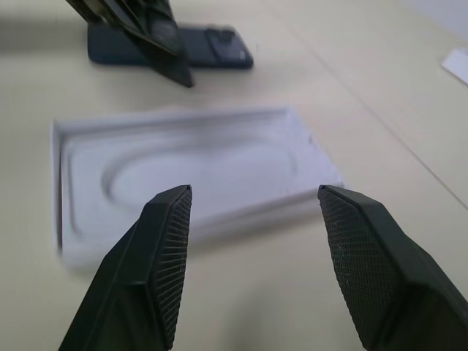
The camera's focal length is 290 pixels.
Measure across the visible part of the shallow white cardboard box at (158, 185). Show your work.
Real span ≈ 19.9 cm
Endpoints: (52, 197), (333, 166)
Apparent span = √((333 − 52)² + (197 − 166)²) = 283 px
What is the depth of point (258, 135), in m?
0.236
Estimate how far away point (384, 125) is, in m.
0.297
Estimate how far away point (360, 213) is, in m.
0.072
